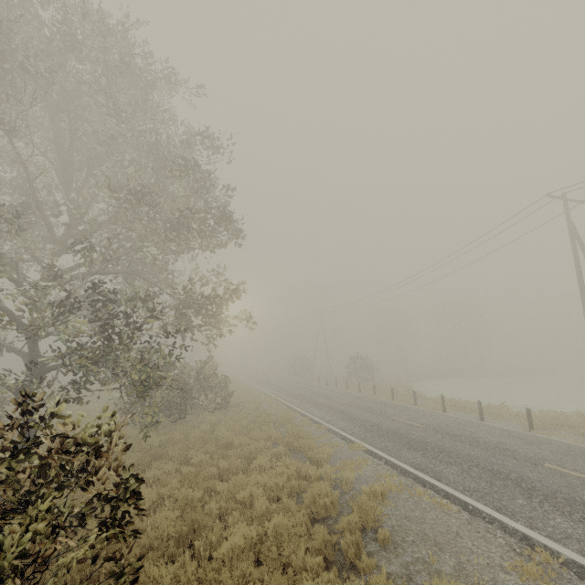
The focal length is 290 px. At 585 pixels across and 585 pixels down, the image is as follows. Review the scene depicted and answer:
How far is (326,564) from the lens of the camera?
5.32 metres

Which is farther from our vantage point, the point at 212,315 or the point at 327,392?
the point at 327,392

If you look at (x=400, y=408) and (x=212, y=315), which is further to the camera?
(x=400, y=408)

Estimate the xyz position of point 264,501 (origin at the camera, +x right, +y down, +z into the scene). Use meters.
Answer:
(-0.66, 4.95, 6.93)

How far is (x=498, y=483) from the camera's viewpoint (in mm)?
7570

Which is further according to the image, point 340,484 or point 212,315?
point 212,315

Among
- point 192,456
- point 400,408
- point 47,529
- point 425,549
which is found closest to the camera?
point 47,529

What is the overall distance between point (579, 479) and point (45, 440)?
1153 centimetres

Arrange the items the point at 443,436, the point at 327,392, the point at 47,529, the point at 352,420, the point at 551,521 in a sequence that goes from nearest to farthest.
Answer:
1. the point at 47,529
2. the point at 551,521
3. the point at 443,436
4. the point at 352,420
5. the point at 327,392

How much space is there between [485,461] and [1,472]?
11.4 m

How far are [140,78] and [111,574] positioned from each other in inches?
597

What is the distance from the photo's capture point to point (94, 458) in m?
3.59

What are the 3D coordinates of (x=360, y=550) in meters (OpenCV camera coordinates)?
(1.25, 4.74, 5.37)

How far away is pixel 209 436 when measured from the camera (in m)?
12.2

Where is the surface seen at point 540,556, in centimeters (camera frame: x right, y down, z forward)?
(440, 468, 519)

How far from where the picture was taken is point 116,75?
10.7m

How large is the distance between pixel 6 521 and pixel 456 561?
6.62 m

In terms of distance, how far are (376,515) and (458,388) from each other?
32.8 m

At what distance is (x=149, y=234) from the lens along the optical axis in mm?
13250

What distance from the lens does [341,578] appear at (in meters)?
4.86

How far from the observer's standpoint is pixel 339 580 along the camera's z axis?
4824 millimetres

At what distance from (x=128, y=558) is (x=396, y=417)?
531 inches

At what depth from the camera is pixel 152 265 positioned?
48.1ft
